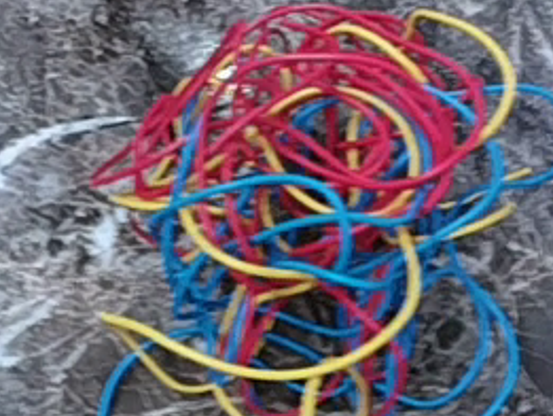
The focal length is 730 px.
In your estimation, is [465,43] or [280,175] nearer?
[280,175]

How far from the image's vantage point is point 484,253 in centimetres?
22.2

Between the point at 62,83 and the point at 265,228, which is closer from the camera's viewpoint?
the point at 265,228

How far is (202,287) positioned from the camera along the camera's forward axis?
20.5 centimetres

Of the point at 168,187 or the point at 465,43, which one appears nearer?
the point at 168,187

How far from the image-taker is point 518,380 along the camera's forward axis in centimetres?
21.1

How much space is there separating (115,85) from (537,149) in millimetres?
140

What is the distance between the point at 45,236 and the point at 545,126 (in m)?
0.167

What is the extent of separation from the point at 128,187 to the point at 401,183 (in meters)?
0.084

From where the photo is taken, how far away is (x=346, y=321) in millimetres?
203

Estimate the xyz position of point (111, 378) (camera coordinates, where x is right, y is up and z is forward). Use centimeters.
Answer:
(-4.8, -4.7, 19.9)

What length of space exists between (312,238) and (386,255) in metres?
0.020

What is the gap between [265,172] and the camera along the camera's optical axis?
0.185 metres

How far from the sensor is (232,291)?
20.1cm

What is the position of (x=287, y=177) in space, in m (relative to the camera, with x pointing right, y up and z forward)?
(0.003, 0.008, 0.182)

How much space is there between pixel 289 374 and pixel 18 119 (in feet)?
0.384

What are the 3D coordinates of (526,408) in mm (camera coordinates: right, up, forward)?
(77, -61, 208)

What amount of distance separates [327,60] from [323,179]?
0.033 metres

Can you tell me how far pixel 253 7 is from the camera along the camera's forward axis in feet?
0.786

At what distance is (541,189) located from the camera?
230 mm

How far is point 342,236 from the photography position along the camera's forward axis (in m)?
0.184
